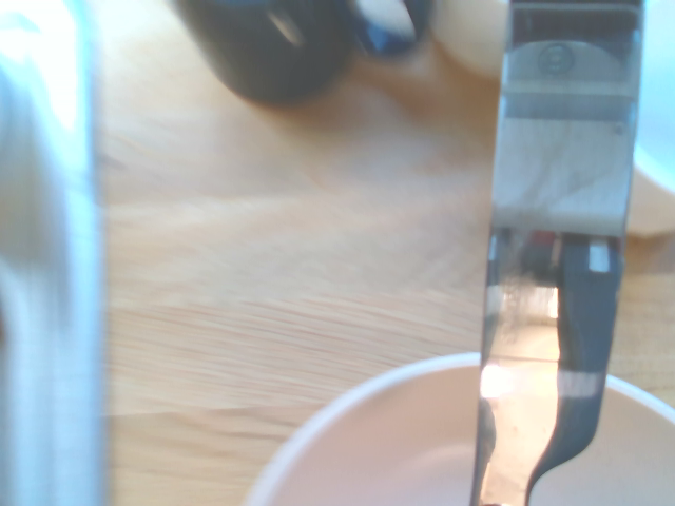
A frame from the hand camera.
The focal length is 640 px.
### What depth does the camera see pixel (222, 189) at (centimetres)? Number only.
31.7

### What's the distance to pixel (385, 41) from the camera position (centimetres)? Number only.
29.0

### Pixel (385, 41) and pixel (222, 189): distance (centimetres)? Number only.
10.5

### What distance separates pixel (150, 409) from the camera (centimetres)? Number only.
30.4

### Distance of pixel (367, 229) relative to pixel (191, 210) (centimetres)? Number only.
8.7

